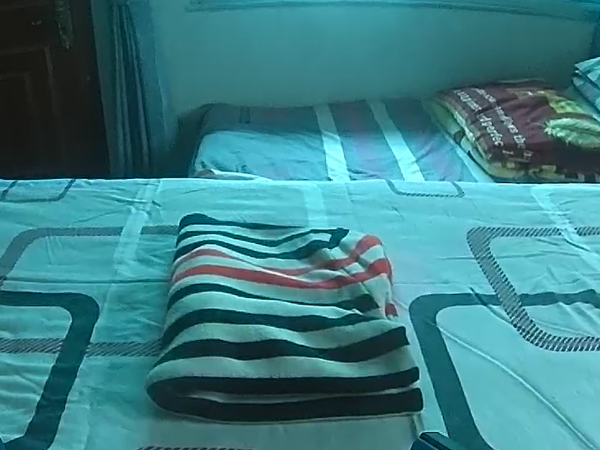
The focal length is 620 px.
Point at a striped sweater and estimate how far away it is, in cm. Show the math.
Position in the image: (280, 328)
Edges: (166, 313), (407, 336)
Span in the image = √((407 - 166)² + (336 - 313)²) = 242 px
True span ≈ 20.3 cm
Distance = focal length × true span / span in the image = 620 × 20.3 / 242 = 52.0 cm
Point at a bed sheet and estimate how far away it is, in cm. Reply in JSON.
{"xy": [576, 319], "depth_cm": 55.7}
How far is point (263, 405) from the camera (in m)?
0.498
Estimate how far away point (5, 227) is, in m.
0.798
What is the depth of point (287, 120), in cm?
203.6
